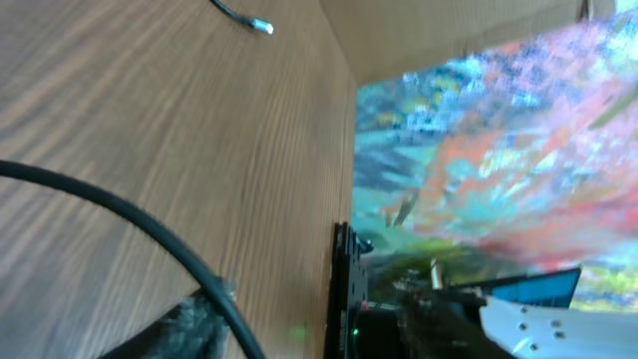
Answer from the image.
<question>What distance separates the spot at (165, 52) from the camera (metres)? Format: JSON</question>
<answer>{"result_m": 0.249}</answer>
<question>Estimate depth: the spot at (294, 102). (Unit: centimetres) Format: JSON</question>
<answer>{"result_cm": 43.5}</answer>
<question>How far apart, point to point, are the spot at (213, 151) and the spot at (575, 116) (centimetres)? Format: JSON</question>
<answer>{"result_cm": 88.9}</answer>
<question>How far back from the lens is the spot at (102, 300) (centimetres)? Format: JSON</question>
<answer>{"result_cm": 17.5}</answer>
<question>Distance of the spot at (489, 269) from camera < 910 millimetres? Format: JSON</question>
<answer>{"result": false}</answer>
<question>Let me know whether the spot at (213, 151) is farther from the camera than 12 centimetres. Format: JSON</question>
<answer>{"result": true}</answer>
